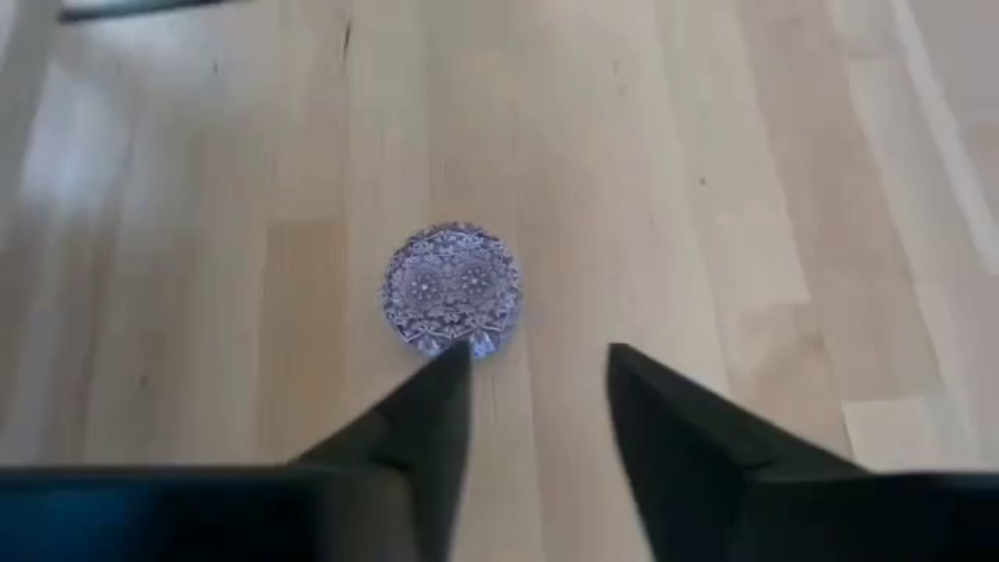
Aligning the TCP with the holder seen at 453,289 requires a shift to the left.
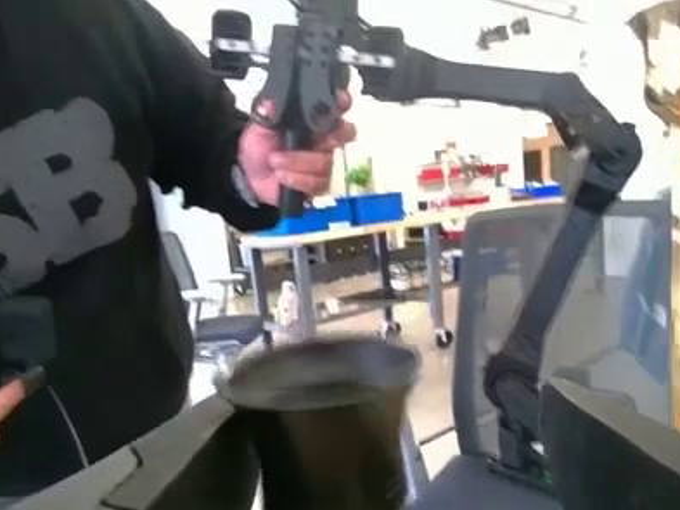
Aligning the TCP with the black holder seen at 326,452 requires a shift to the left.
